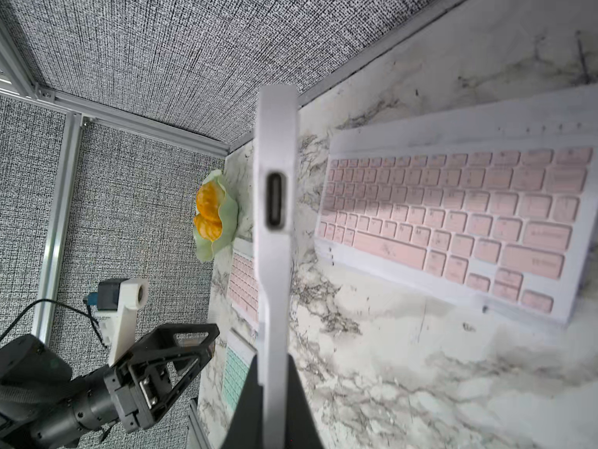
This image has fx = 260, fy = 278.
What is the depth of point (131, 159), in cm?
74.0
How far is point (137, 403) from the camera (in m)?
0.260
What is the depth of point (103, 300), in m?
0.298
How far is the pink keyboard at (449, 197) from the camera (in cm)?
26.0
